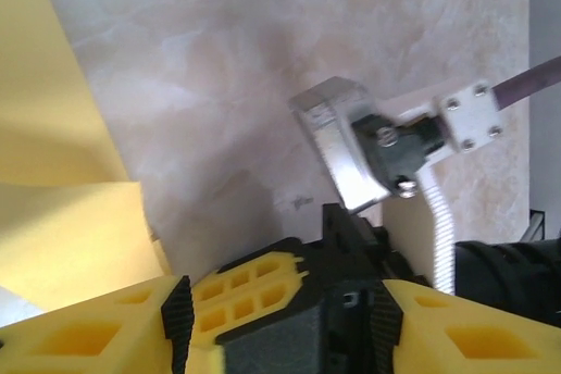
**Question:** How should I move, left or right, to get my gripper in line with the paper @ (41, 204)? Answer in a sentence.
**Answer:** To reach the paper @ (41, 204), the hand has to go left.

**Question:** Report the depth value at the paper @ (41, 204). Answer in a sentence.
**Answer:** The paper @ (41, 204) sits 13.5 centimetres from the camera.

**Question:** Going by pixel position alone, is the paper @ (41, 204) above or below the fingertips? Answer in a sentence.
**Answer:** The paper @ (41, 204) appears above the fingertips in the image.

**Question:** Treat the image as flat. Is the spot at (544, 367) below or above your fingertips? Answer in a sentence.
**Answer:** In the image, the spot at (544, 367) is below the fingertips.

